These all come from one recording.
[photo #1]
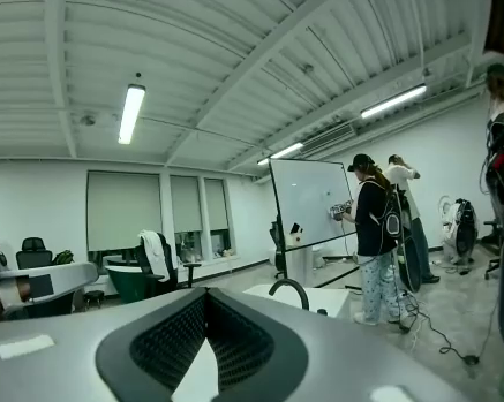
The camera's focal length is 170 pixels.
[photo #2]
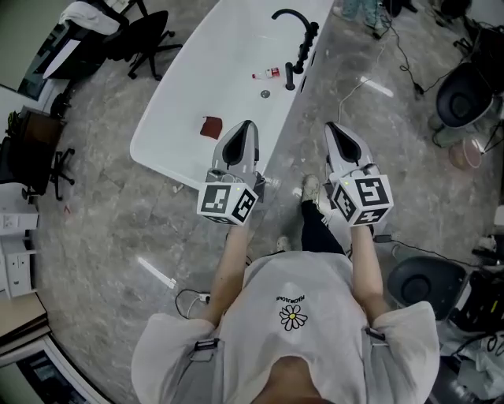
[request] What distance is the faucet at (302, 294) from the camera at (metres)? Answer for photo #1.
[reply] Maybe 0.53 m.
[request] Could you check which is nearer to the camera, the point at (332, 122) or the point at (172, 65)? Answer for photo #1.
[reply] The point at (172, 65), it seems.
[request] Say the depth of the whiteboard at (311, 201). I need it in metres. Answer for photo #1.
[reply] Approximately 1.80 m.
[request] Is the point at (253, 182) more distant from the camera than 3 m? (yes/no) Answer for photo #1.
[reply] Yes
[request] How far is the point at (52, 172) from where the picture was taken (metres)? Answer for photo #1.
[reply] Somewhere near 1.91 m.
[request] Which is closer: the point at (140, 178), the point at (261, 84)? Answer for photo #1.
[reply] Pretty sure it's the point at (261, 84).
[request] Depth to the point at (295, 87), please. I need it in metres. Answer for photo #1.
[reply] 2.27 m from the camera.
